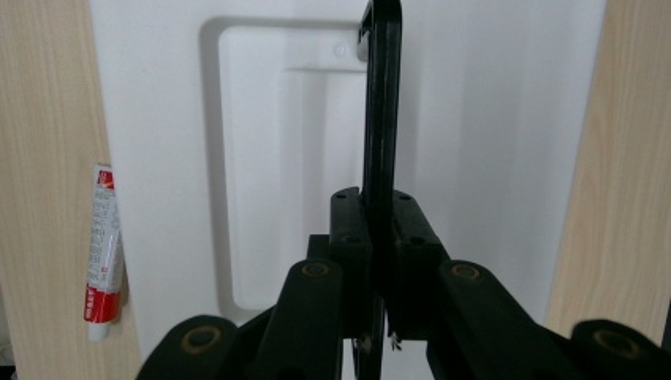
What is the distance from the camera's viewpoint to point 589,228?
320 mm

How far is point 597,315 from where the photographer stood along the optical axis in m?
0.341

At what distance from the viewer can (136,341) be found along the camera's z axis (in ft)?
0.940

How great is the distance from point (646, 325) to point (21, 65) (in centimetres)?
59.2

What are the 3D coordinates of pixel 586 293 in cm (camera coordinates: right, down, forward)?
(24.6, 10.2, 33.4)

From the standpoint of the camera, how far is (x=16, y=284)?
0.265m

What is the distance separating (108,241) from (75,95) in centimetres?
10.8

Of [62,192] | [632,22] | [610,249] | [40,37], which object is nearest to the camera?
[40,37]

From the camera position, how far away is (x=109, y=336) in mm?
283

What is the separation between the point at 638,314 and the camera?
1.135 ft

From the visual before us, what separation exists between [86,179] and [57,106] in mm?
55

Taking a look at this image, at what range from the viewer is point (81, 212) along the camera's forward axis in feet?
0.858

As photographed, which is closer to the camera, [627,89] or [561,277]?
[627,89]

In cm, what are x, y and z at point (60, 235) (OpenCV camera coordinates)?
(-21.1, 3.5, 26.2)

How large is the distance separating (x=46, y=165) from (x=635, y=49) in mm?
479

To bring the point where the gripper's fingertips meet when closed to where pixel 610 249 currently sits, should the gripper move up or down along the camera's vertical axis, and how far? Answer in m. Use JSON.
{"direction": "down", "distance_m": 0.051}

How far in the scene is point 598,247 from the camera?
0.325 m

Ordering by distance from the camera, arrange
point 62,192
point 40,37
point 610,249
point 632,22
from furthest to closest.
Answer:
point 610,249 → point 632,22 → point 62,192 → point 40,37

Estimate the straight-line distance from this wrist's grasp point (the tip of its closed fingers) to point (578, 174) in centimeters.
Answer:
28.8

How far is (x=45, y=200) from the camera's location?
0.840 feet

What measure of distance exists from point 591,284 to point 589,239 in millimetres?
47

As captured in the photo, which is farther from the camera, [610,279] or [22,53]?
[610,279]

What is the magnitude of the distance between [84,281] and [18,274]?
0.047 m

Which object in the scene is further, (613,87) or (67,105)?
(613,87)

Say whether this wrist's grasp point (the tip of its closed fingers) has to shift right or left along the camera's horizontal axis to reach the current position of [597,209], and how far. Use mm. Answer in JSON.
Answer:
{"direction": "right", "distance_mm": 234}

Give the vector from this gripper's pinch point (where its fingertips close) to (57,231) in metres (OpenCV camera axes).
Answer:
(-0.221, 0.026, 0.149)

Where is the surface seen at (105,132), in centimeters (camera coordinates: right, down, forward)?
(-17.0, -4.2, 25.2)
